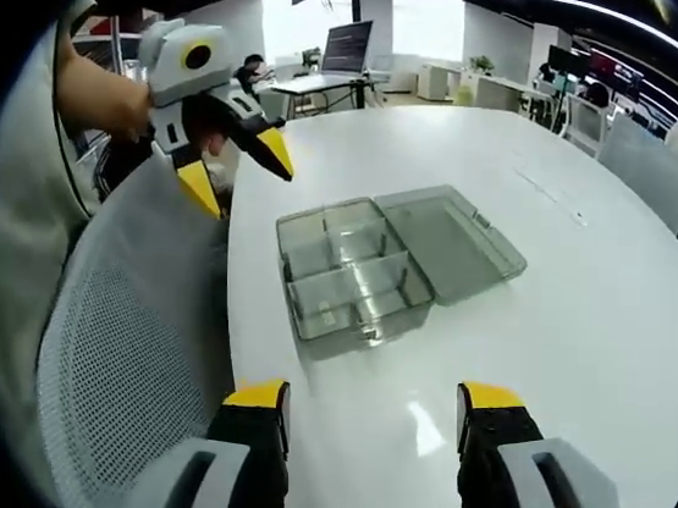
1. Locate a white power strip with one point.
white power strip not found
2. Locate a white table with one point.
[565, 327]
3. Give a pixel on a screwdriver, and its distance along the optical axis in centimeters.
no screwdriver in this image
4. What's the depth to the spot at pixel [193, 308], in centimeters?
26.9 cm
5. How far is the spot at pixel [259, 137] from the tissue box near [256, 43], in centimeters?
not visible
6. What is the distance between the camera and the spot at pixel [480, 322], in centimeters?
22.3 cm
